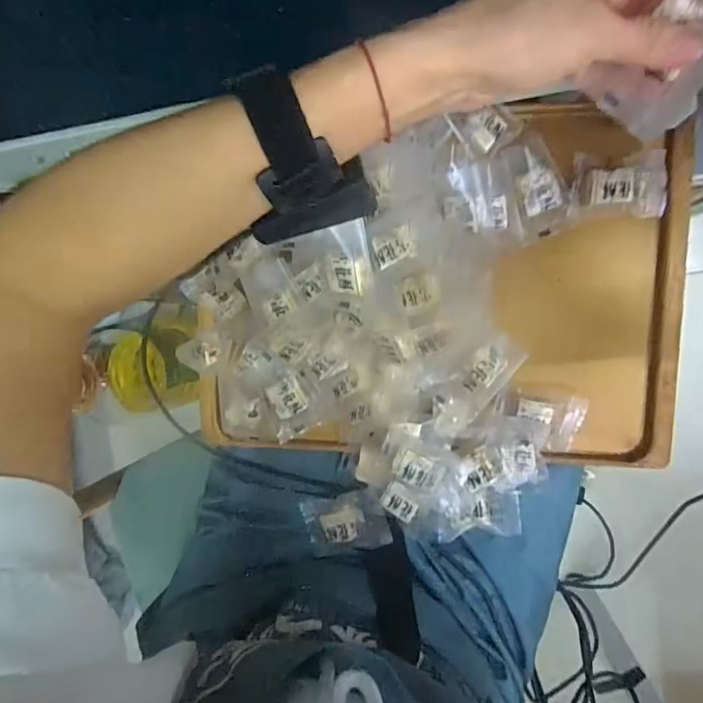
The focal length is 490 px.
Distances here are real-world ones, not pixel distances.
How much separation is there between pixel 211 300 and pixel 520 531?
34.6cm

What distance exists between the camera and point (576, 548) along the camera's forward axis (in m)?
0.951

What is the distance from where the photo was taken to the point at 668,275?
411 mm

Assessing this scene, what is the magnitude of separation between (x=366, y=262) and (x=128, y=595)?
524mm

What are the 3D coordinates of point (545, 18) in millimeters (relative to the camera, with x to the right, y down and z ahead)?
(80, -137, 201)

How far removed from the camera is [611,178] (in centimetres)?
40.2

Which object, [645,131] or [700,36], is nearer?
[700,36]

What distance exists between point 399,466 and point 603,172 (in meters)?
0.299

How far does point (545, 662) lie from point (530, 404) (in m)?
0.524

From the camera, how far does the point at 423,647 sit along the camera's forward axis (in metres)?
0.387

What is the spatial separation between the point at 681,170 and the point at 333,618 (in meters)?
0.461

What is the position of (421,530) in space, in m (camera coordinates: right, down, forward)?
(0.064, 0.163, 0.447)

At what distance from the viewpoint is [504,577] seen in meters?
0.440

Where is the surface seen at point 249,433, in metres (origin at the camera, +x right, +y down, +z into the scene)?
(-0.100, 0.080, 0.483)

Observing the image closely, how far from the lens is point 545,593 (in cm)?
45.1

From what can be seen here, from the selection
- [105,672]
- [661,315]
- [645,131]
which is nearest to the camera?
[105,672]

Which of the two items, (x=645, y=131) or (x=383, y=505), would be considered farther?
(x=383, y=505)

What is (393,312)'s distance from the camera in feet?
1.310

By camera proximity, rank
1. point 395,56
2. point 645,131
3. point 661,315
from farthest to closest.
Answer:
point 661,315, point 645,131, point 395,56

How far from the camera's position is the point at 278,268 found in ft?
1.369

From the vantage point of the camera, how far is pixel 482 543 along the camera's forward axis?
0.442 m

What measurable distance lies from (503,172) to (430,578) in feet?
1.179

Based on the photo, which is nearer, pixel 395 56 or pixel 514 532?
pixel 395 56
